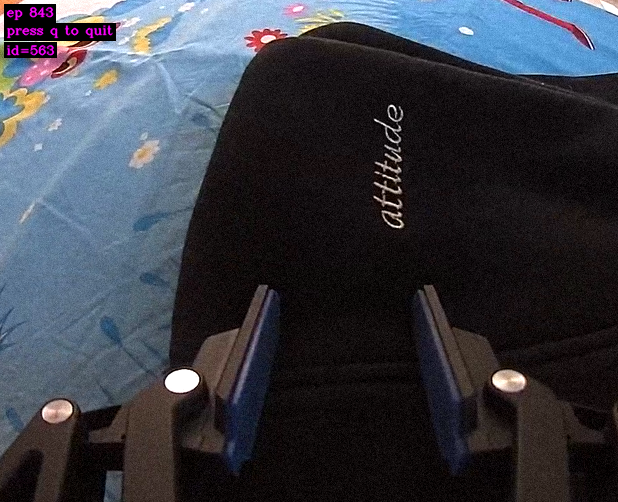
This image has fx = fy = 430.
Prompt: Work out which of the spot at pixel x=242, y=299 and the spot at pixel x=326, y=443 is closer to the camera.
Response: Should be the spot at pixel x=326, y=443.

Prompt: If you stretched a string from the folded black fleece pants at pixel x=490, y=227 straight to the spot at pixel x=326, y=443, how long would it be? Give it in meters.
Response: I'd say 0.092 m.

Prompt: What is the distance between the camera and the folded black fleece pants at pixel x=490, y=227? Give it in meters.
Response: Roughly 0.144 m from the viewpoint.

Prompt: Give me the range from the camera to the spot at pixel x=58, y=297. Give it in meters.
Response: That's 0.168 m.

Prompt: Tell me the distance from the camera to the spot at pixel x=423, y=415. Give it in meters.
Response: Depth: 0.113 m.

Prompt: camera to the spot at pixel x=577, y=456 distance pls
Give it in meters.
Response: The camera is 0.064 m from the spot at pixel x=577, y=456.

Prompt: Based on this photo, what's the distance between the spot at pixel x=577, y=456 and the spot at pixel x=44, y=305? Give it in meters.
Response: About 0.196 m.

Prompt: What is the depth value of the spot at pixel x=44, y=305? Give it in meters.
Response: 0.165 m.

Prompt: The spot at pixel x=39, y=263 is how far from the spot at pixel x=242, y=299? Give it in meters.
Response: Close to 0.118 m.

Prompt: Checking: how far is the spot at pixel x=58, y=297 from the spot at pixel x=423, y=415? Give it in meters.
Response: Close to 0.155 m.

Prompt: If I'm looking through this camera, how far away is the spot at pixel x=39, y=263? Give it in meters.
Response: Its depth is about 0.177 m.

